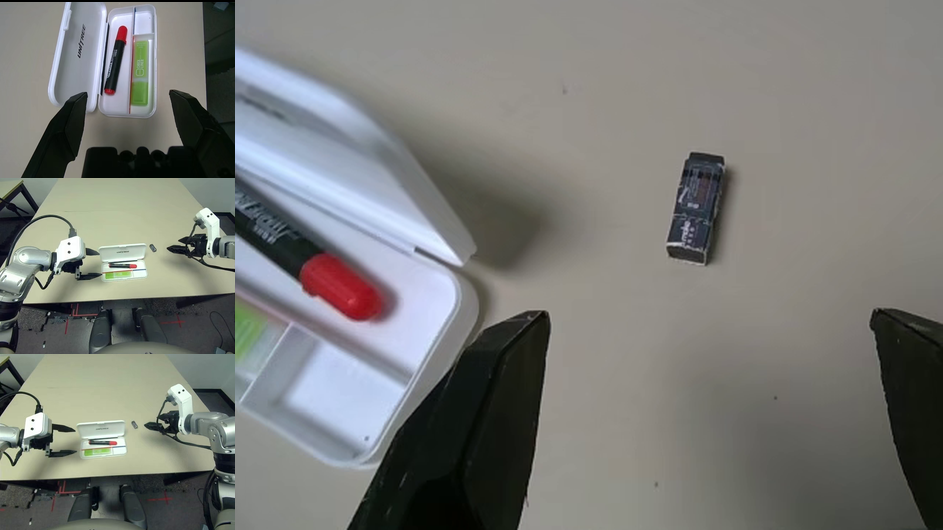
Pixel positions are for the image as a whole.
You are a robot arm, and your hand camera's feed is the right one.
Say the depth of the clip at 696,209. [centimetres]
around 22.1 centimetres

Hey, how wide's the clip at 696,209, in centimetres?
around 1.8 centimetres

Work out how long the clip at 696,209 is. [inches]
around 1.8 inches

